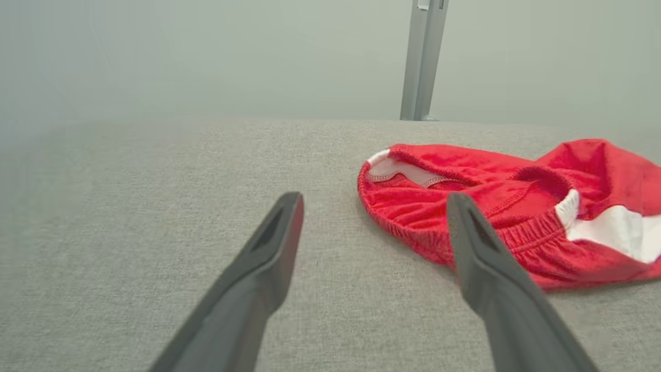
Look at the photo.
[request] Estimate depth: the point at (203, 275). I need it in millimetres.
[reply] I'd estimate 241 millimetres.
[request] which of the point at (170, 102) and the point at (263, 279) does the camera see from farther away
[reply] The point at (170, 102) is deeper.
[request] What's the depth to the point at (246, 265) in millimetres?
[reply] The point at (246, 265) sits about 83 millimetres away.
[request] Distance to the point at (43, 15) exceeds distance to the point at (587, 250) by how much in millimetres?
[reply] 392 millimetres farther.
